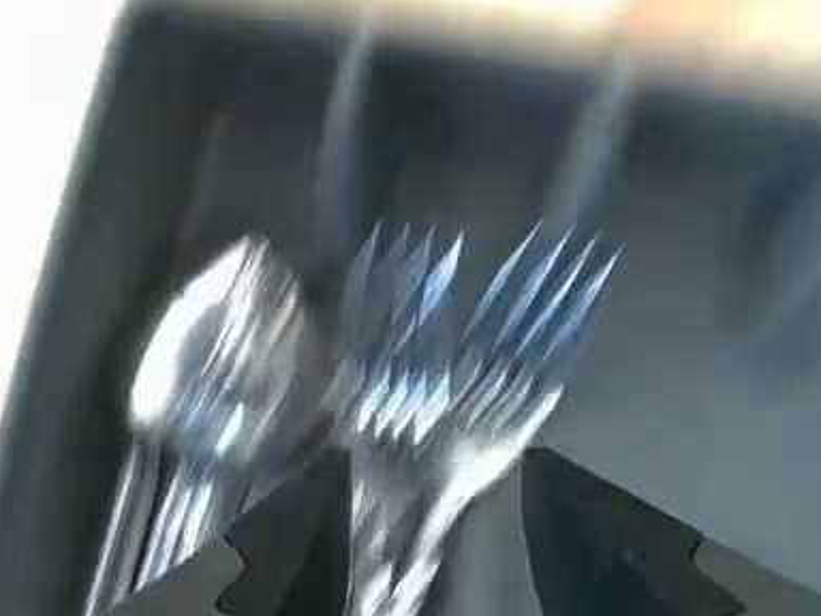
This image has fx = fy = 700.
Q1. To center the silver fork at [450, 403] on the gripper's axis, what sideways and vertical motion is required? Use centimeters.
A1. Right: 1 centimeter, down: 2 centimeters.

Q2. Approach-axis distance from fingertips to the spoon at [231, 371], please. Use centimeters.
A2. Roughly 8 centimeters.

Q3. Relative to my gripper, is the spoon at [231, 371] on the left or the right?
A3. Left.

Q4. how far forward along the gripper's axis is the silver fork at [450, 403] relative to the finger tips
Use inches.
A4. Roughly 3 inches.

